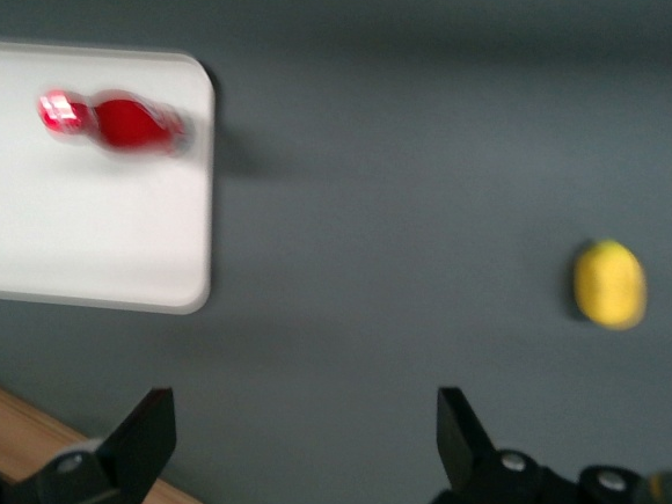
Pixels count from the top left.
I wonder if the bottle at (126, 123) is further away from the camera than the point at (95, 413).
no

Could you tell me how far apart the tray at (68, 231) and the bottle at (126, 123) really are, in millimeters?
About 193 mm.

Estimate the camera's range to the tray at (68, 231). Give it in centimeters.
Approximately 48.4 cm.

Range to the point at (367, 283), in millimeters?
About 492 mm.

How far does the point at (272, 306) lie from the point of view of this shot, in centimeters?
Maybe 49.9 cm.

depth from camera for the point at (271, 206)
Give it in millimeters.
Somewhere near 478 mm.

